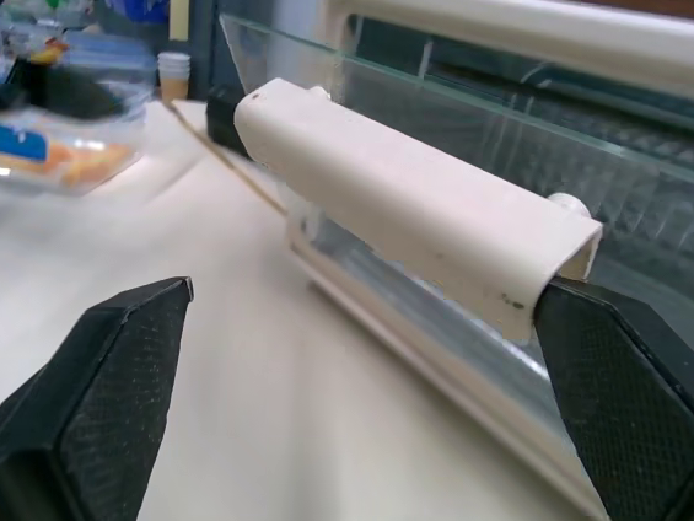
Which one is less deep in the scene, the surface at (318,342) or the handle at (413,205)?
[A] the surface at (318,342)
[B] the handle at (413,205)
B
Which one is less deep in the scene, the surface at (370,513) or the surface at (246,130)?
[A] the surface at (246,130)
[B] the surface at (370,513)
A
Which one is less deep in the scene, the surface at (4,208) or the surface at (479,415)?
[A] the surface at (479,415)
[B] the surface at (4,208)
A
Compute the depth of the surface at (281,493) in camera coordinates.
[A] 197mm
[B] 347mm
A
How far from the camera would you say the surface at (533,472) is?
[A] 748mm
[B] 405mm
[C] 219mm
[D] 119mm
C
